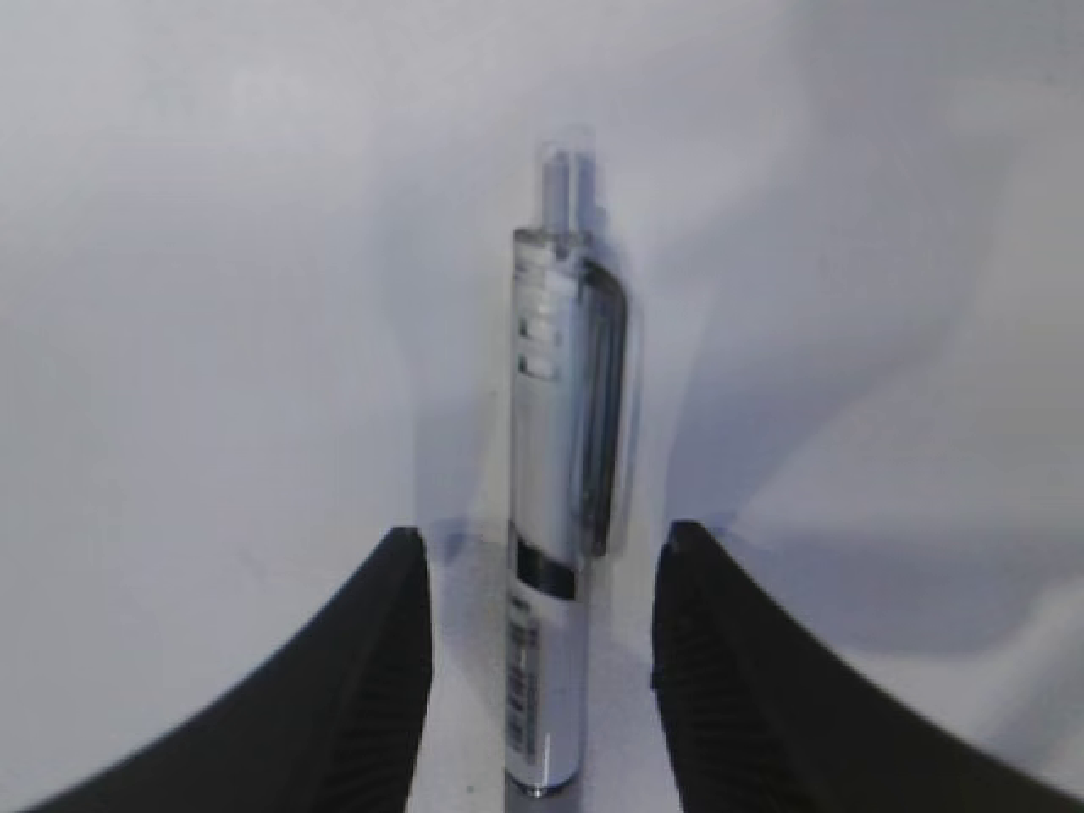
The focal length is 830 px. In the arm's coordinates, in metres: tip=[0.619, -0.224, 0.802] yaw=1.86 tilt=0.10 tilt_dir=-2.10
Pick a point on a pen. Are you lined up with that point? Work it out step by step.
Pen: pixel (559, 492)
Going straight down, the gripper lands at: (537, 548)
Gap right in the image ≈ 0.003 m
Gap up in the image ≈ 0.010 m
Image right, in the arm's axes = (cos(yaw), sin(yaw)) = (cos(1.86), sin(1.86)) = (-0.285, 0.958)
Image up, in the arm's axes = (-sin(yaw), cos(yaw)) = (-0.958, -0.285)
Move = gap right * image right + gap up * image up = 0.003 * (-0.285, 0.958) + 0.010 * (-0.958, -0.285) = (-0.010, 0.000) m
Goal = tip + move = (0.619, -0.224) + (-0.010, 0.000) = (0.609, -0.224) m
Distance to move = sqrt((-0.010)^2 + 0.000^2) = 0.010 m
Lined up (within 0.02 m)? 0.010 < 0.02, so yes
